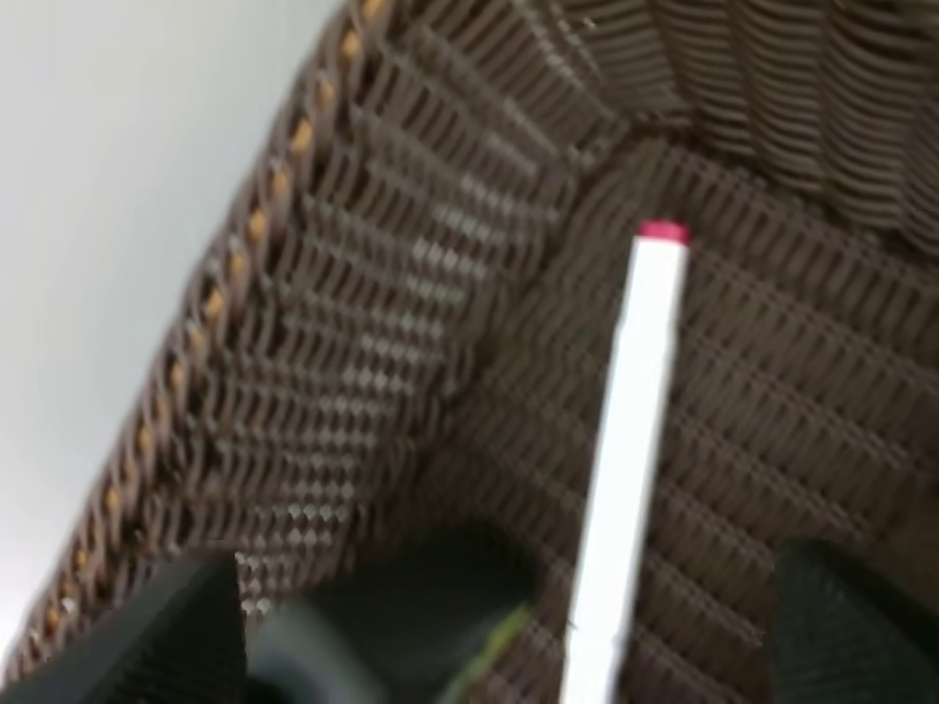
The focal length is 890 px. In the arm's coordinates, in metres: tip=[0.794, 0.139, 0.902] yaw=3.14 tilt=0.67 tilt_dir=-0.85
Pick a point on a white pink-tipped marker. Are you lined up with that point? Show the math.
White pink-tipped marker: at (627, 455)
Where the gripper would land, going straight down: (727, 496)
Offset right in the picture ≈ -0.023 m
Offset up in the picture ≈ 0.012 m
Picture right, in the arm's axes = (cos(yaw), sin(yaw)) = (cos(3.14), sin(3.14)) = (-1.000, 0.002)
Picture up, in the arm's axes = (-sin(yaw), cos(yaw)) = (-0.002, -1.000)
Move = offset right × picture right + offset up × picture up = -0.023 × (-1.000, 0.002) + 0.012 × (-0.002, -1.000) = (0.023, -0.012) m
Goal = tip + move = (0.794, 0.139) + (0.023, -0.012) = (0.817, 0.127) m
Distance to move = √(0.023² + (-0.012)²) = 0.026 m
Lined up (within 0.02 m)? 0.026 ≥ 0.02, so no
